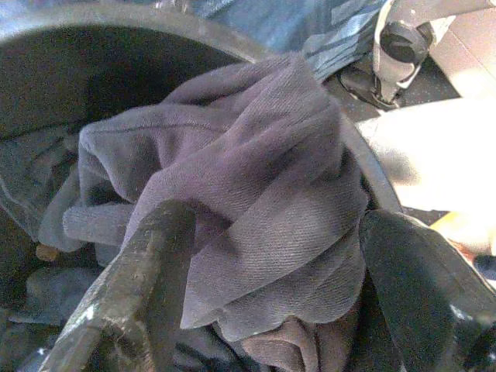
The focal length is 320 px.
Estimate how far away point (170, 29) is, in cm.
12.5
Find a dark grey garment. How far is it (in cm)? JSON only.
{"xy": [242, 143], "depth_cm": 10.6}
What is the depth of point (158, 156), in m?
0.135
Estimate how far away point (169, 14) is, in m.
0.126
